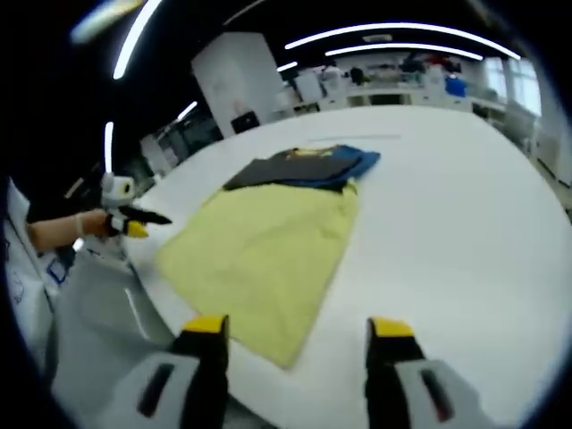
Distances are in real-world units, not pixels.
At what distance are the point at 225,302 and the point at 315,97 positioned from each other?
2.674 m

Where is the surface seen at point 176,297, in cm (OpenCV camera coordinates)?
(-16.9, 9.7, 21.8)

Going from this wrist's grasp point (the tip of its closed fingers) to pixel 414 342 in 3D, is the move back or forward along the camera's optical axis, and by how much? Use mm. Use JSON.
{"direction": "back", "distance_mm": 62}

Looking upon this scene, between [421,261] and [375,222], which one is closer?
[421,261]

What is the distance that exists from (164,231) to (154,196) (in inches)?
27.65

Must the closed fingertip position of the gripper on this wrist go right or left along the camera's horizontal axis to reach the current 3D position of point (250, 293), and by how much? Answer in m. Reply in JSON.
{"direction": "left", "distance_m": 0.058}

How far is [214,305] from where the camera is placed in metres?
0.190

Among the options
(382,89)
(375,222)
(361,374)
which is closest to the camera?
(361,374)

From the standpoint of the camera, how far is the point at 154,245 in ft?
1.220

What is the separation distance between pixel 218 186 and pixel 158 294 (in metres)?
0.339

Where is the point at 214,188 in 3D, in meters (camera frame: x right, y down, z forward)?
(-0.225, -0.118, 0.486)

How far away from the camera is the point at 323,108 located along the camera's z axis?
2.066 meters

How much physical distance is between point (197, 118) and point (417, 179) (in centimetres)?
521.9

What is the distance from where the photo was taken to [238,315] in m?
0.171

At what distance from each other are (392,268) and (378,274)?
1.6 centimetres

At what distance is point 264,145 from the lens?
0.680m

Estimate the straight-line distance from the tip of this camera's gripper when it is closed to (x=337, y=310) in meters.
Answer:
0.035

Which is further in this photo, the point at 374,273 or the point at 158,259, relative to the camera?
the point at 158,259

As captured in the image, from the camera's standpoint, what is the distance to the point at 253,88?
2241 mm

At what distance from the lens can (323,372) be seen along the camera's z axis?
0.111m

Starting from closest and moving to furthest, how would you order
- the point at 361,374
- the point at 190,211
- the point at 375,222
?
1. the point at 361,374
2. the point at 375,222
3. the point at 190,211

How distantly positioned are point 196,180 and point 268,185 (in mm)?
472

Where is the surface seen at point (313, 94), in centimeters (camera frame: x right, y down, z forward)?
(25.0, -182.8, 203.8)

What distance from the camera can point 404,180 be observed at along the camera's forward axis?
248 mm

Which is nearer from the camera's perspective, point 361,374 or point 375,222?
point 361,374

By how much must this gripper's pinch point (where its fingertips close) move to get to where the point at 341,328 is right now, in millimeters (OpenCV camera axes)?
(27, 25, 7)

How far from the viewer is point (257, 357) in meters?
0.133
